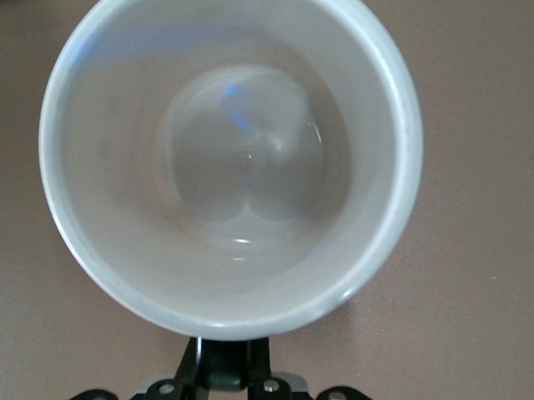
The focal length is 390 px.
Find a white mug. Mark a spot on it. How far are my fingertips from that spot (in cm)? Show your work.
Where the fingertips would meet: pixel (229, 354), depth ≈ 16.4 cm
White mug: pixel (230, 141), depth ≈ 18.2 cm
Ahead = object depth - fingertip depth = 18.2 - 16.4 = 1.8 cm
Right of the fingertips ≈ 0.0 cm
Down from the fingertips ≈ -9.2 cm
Distance = √(ahead² + right² + down²) = √(1.8² + 0.0² + (-9.2)²) = 9.4 cm
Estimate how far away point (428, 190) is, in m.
0.18
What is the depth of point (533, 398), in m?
0.18
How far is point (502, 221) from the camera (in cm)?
17.7
